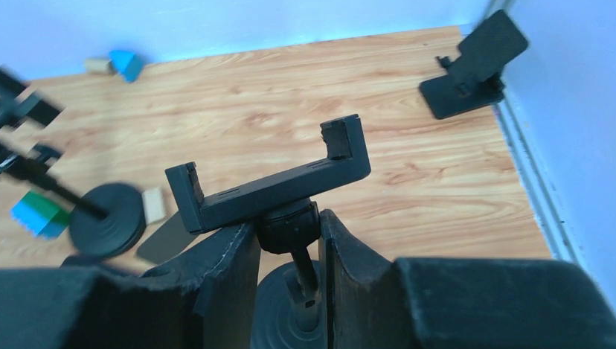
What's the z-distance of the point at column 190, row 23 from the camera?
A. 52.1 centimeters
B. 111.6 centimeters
A
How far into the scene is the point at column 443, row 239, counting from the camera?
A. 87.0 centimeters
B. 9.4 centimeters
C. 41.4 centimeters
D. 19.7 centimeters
C
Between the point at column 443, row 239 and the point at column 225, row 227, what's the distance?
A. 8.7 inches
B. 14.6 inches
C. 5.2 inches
B
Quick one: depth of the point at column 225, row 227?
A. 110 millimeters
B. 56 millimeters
A
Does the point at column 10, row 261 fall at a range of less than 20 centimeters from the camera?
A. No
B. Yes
A
